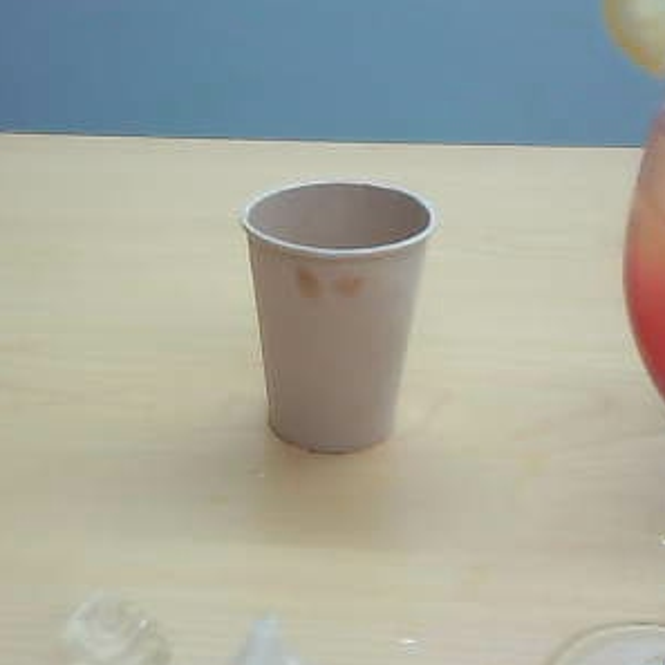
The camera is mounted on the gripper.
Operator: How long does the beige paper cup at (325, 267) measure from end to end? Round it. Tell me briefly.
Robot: The estimated length of the beige paper cup at (325, 267) is 11 centimeters.
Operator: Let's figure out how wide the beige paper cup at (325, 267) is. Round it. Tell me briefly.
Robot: Side to side, the width of the beige paper cup at (325, 267) is about 6 centimeters.
